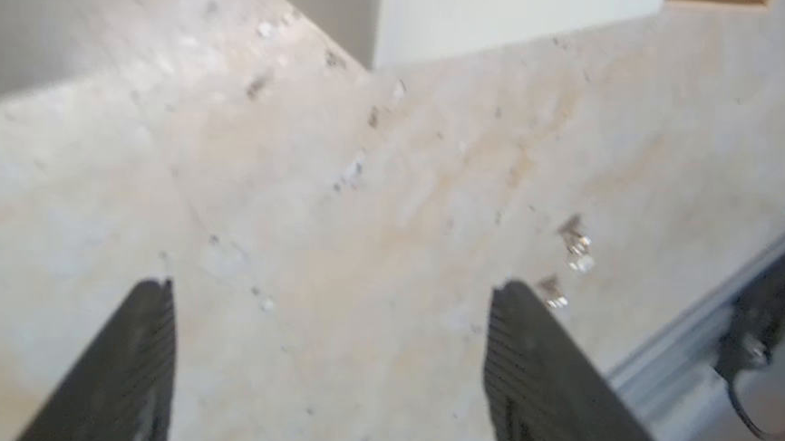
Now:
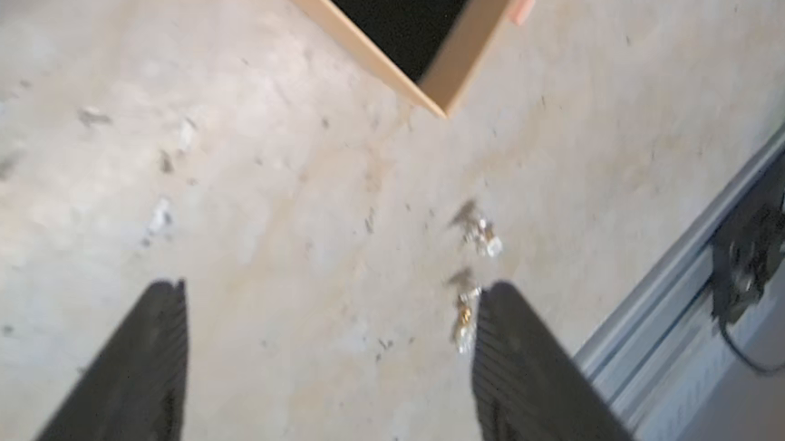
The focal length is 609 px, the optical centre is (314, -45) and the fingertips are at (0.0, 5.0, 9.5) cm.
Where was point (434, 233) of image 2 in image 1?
[542, 237]
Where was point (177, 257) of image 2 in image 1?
[354, 207]
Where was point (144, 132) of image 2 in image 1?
[366, 85]
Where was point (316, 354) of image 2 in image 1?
[424, 323]
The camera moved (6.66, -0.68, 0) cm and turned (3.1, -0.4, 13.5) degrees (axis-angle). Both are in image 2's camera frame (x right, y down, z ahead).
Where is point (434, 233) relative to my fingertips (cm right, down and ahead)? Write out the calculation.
In image 1: (542, 237)
Lens distortion: small
Without the rotation = (542, 237) rotated by (-3.1, 0.4, -13.5) degrees = (618, 215)
Parallax in x = 618 - 434 = 184 px
Pixels from centre = 618 - 314 = 304 px
Depth = (focal length × move right - pixels from centre × move ahead) / parallax = (609 × 6.66 - 304 × 0) / 184 = (4055.94 - 0) / 184 = 4055.94 / 184 = 22.0 cm
Right of the camera ≈ 4.3 cm
Down from the camera ≈ 9.4 cm
Offset = (right, down, depth) - fingertips = (4.3, 9.4, 22.0) - (0.0, 5.0, 9.5) = (4.3, 4.4, 12.5) cm
If I closed now, would that point be between the fingertips? no
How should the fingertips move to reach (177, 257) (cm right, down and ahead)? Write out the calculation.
In image 1: (354, 207)
Lens distortion: small
Without the rotation = (354, 207) rotated by (-3.1, 0.4, -13.5) degrees = (422, 229)
Parallax in x = 422 - 177 = 245 px
Pixels from centre = 422 - 314 = 108 px
Depth = (focal length × move right - pixels from centre × move ahead) / parallax = (609 × 6.66 - 108 × 0) / 245 = (4055.94 - 0) / 245 = 4055.94 / 245 = 16.6 cm
Right of the camera ≈ -3.8 cm
Down from the camera ≈ 7.7 cm
Offset = (right, down, depth) - fingertips = (-3.8, 7.7, 16.6) - (0.0, 5.0, 9.5) = (-3.8, 2.7, 7.1) cm
If I closed now, would that point be between the fingertips? no
